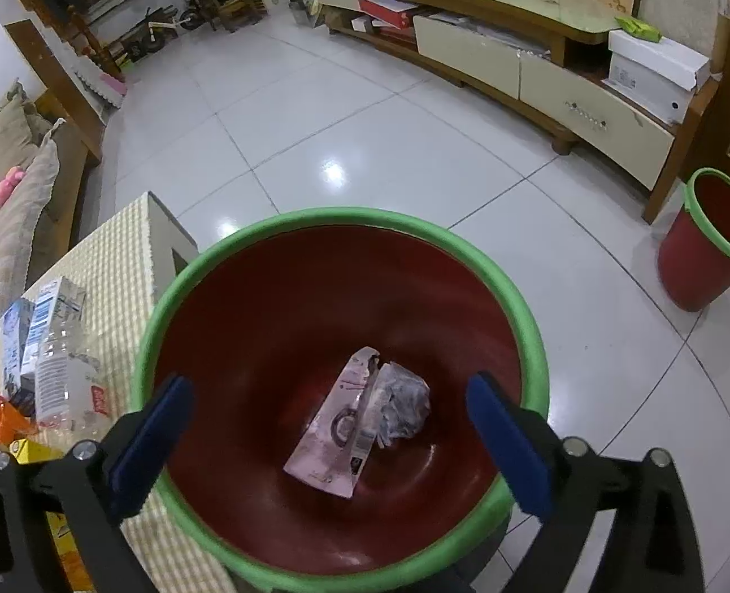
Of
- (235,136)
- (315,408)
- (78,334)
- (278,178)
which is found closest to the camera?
(78,334)

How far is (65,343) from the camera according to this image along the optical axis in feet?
0.671

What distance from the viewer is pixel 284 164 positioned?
3.375ft

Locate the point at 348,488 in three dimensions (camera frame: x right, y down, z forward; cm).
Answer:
(-1.3, 20.6, 33.4)

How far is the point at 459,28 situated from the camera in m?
0.820

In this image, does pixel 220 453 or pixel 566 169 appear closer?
pixel 220 453

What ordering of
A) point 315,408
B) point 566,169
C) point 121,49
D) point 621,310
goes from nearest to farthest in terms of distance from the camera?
point 315,408, point 621,310, point 566,169, point 121,49

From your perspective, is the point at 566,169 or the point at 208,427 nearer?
the point at 208,427

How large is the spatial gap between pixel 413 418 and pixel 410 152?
807 millimetres

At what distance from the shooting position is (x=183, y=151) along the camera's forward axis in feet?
4.065

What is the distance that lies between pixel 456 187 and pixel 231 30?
2.701 m

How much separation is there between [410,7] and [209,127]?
0.980 metres

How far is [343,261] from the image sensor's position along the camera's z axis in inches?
10.74

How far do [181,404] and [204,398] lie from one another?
17.5 centimetres

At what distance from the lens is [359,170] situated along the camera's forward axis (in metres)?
0.945

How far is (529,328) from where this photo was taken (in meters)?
0.167

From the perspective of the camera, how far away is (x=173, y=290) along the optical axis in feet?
0.707

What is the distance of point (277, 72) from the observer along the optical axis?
1.429 metres

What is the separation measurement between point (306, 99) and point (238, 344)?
1.250 meters

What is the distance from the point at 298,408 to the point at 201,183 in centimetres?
101.5

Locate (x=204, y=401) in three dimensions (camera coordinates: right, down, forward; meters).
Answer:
(-0.126, 0.085, 0.247)

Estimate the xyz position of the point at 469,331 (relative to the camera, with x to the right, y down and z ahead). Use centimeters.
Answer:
(7.6, 2.5, 24.5)
